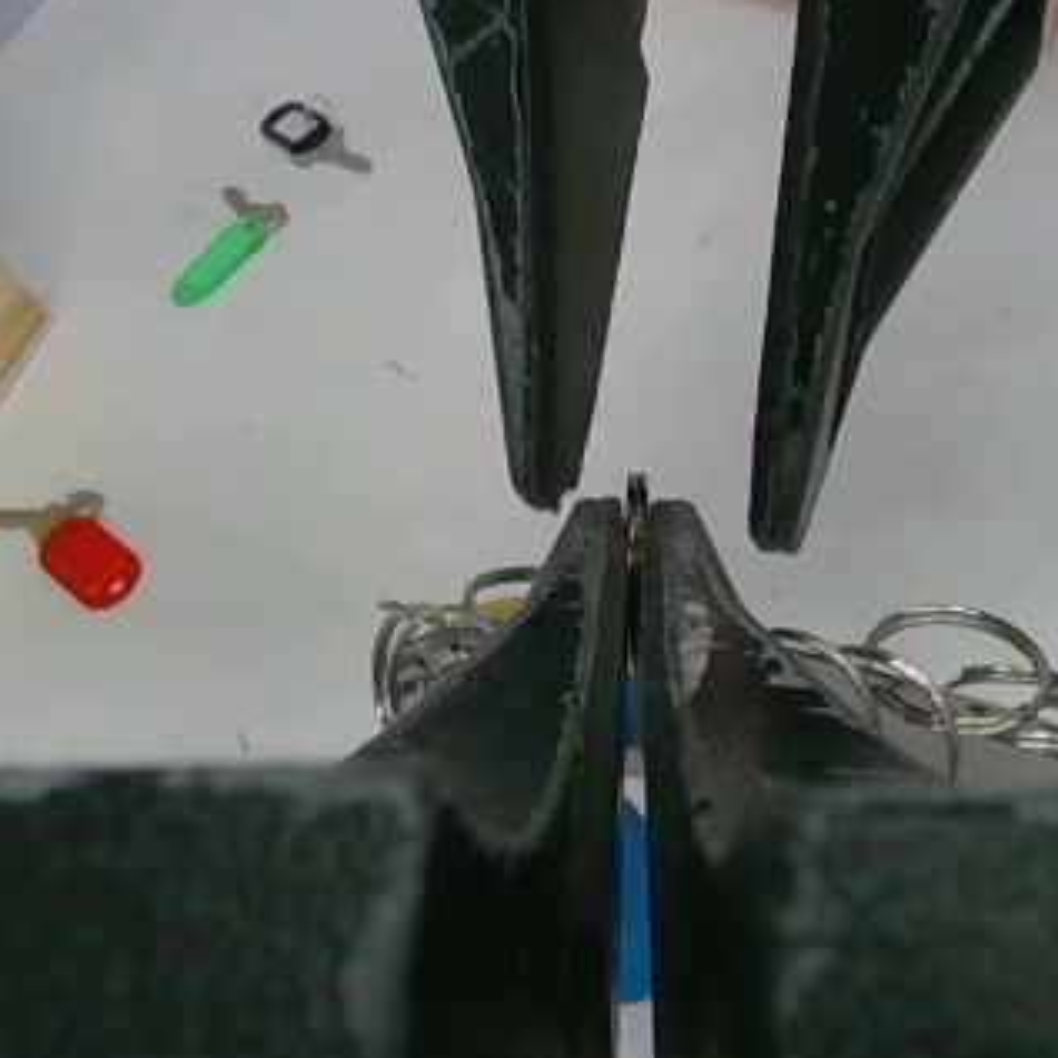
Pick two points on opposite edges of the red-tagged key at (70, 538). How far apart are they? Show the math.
True span ≈ 3.0 cm
Opposite edges: (45, 570), (101, 500)
Apparent span = √((101 - 45)² + (570 - 500)²) = 90 px
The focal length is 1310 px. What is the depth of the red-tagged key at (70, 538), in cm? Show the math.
Distance from the camera = focal length × true span / apparent span = 1310 × 3.0 / 90 = 43.7 cm
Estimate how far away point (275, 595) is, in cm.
38.9
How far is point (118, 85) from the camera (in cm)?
67.7
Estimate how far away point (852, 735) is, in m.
0.083
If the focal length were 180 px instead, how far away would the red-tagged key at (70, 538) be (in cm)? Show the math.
Distance from the camera = focal length × true span / apparent span = 180 × 3.0 / 90 = 6.0 cm
